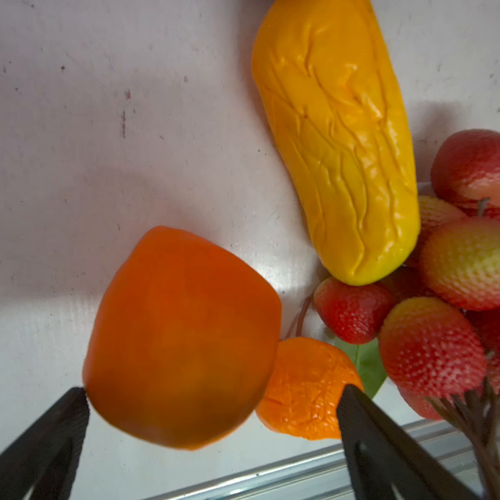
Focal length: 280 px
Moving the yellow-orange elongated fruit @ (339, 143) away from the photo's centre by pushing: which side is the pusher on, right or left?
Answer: left
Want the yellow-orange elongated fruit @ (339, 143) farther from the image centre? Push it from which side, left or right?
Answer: left
